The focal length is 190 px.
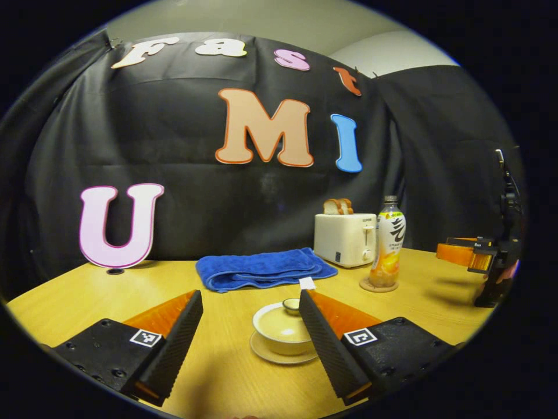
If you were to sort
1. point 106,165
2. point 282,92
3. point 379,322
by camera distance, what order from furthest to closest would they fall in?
point 282,92
point 106,165
point 379,322

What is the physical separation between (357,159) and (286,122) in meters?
0.353

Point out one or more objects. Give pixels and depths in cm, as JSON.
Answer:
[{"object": "lidded teacup", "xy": [282, 330], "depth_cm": 13.2}]

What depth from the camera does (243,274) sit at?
14.14 inches

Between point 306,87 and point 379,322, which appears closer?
point 379,322

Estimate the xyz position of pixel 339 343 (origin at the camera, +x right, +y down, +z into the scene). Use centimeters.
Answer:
(3.5, 7.5, 6.8)

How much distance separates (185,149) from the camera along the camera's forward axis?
480mm

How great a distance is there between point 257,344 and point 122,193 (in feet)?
1.837

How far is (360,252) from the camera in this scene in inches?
17.83

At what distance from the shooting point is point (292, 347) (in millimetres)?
122

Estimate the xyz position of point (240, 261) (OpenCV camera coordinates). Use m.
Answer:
(-0.096, 0.152, 0.451)

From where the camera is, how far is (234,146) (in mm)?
529

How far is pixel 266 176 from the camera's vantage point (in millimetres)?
588

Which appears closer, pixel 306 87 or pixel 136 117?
pixel 136 117

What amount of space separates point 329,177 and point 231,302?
59.2cm

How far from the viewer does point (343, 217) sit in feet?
1.585

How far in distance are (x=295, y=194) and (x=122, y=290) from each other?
0.589 meters

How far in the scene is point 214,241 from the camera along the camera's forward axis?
54.7 centimetres
